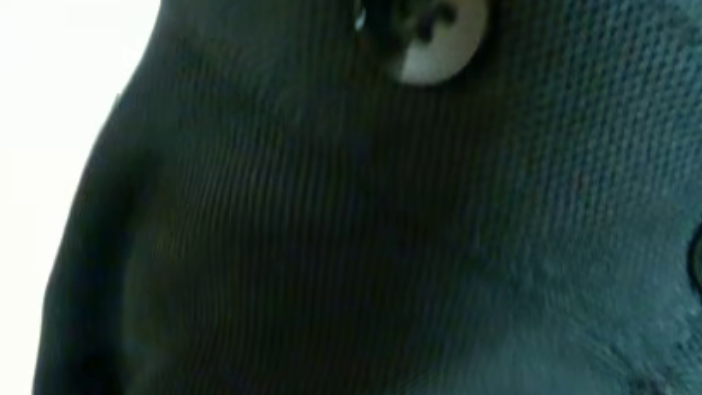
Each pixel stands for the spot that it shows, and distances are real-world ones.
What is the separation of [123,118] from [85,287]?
0.03 meters

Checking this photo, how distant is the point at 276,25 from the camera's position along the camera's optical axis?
0.07 meters

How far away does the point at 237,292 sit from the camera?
7.3 cm

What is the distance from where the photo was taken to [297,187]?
0.07m

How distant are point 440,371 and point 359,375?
10 mm

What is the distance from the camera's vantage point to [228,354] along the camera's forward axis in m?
0.07

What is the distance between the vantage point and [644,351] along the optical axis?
0.06m

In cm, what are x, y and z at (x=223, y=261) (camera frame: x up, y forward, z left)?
(-0.8, 7.4, 1.6)

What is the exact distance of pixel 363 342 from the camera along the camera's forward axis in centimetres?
6.8

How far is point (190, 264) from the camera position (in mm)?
76

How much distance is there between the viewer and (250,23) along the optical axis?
69 millimetres

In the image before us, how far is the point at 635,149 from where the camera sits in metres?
0.06

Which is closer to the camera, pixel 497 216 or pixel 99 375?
pixel 497 216

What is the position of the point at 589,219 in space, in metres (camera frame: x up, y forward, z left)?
(-0.002, 0.061, -0.027)

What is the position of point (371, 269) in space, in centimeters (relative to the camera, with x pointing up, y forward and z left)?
(-0.9, 6.7, -0.3)

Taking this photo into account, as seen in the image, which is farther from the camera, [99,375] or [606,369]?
[99,375]

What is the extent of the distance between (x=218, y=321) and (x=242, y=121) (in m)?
0.03

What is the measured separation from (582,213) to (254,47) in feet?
0.14

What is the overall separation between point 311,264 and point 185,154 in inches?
0.90
